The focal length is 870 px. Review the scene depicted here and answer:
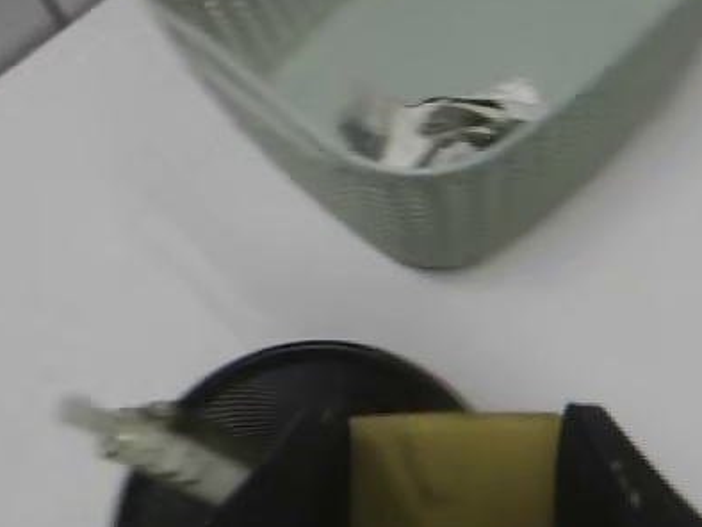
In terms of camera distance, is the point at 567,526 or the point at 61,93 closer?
the point at 567,526

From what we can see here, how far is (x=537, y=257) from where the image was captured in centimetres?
31.9

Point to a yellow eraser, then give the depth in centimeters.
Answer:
[451,502], 12.7 centimeters

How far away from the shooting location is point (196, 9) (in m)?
0.317

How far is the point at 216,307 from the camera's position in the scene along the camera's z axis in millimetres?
324

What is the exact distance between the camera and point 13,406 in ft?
1.034

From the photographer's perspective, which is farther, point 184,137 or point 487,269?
point 184,137

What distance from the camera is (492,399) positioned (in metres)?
0.296

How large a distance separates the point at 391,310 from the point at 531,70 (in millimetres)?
120

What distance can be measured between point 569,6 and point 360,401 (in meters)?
0.233

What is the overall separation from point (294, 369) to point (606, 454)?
0.123 meters

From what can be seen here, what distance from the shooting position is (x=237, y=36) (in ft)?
1.117

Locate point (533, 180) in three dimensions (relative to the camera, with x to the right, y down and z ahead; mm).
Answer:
(55, -25, 258)

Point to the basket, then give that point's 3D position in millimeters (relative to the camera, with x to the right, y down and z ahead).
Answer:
[399,219], at (15, -13, 264)

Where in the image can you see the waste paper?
[442, 125]

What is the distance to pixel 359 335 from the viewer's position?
0.313 m

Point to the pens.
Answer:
(132, 435)

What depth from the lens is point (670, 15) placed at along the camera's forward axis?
238 mm

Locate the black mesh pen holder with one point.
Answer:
(246, 381)

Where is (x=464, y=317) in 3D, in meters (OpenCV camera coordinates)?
(0.040, 0.019, 0.311)

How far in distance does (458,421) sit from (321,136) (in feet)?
0.403

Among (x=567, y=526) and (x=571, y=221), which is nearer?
(x=567, y=526)
